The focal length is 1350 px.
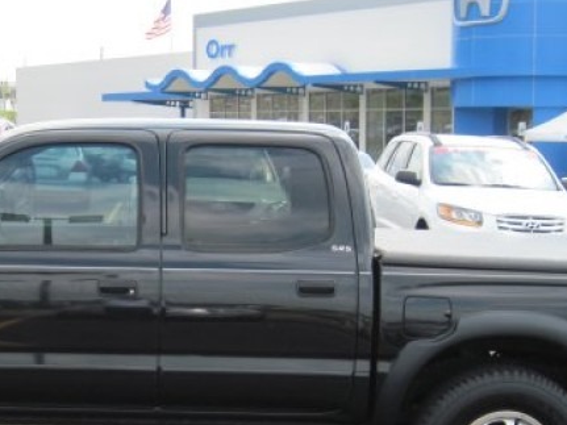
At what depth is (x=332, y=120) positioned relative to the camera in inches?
2063

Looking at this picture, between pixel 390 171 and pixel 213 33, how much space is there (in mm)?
40508

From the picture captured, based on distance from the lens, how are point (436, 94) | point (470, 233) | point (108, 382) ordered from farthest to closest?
point (436, 94), point (470, 233), point (108, 382)

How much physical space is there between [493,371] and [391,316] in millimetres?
549

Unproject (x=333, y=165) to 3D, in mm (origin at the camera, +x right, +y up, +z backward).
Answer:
(230, 218, -6352)

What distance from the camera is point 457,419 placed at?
19.8 feet

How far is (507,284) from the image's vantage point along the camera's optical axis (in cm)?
612

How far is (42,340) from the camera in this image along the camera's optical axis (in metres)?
5.98

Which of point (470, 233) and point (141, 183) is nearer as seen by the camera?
point (141, 183)

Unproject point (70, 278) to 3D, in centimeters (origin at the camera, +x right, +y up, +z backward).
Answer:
(-96, -29, -601)

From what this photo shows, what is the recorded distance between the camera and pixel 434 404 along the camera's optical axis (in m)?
6.13

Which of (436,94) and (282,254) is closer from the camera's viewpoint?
(282,254)

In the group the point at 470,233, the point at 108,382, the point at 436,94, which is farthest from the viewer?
the point at 436,94

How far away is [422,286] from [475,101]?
126ft

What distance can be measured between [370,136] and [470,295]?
44.3 metres

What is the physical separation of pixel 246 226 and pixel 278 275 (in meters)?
0.31

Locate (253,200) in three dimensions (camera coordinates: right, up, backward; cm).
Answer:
(-14, 5, -627)

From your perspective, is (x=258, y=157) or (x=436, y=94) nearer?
(x=258, y=157)

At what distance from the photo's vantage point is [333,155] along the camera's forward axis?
6375mm

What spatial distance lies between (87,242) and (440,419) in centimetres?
178

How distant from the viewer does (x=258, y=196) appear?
6.28 meters

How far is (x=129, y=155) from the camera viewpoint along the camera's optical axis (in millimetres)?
6258

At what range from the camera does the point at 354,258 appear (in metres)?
6.14
